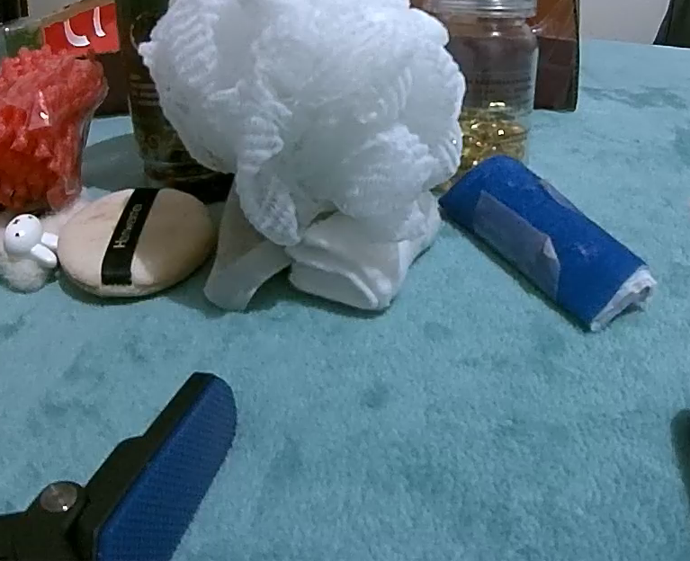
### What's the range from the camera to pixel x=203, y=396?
approx. 10.4cm

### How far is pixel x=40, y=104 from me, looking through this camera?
approx. 15.8cm

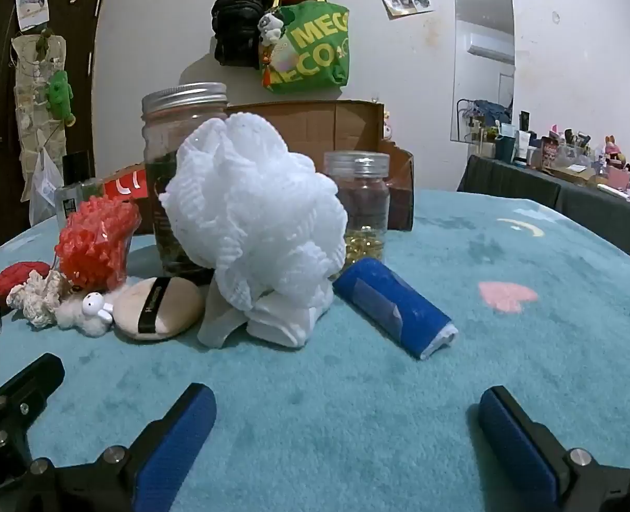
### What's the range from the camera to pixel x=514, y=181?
approx. 85.7cm

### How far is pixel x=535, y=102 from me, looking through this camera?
approx. 109.3cm

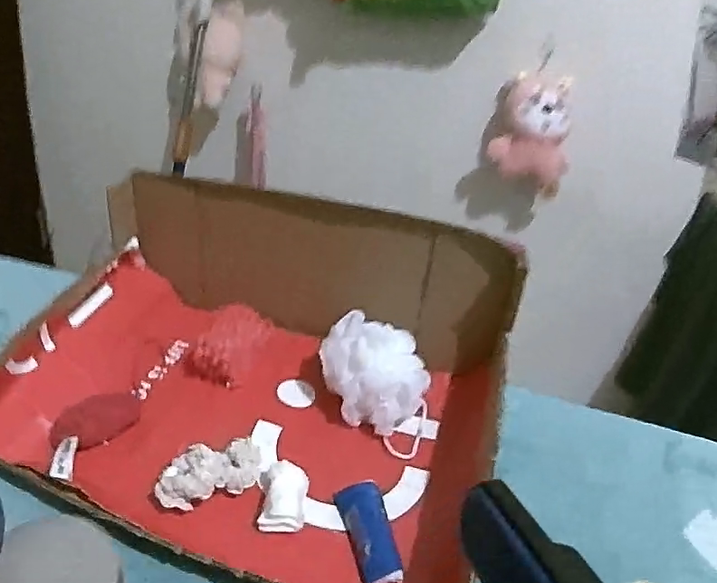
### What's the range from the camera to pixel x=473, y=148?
approx. 120.7cm

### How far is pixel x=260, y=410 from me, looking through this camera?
approx. 43.0cm

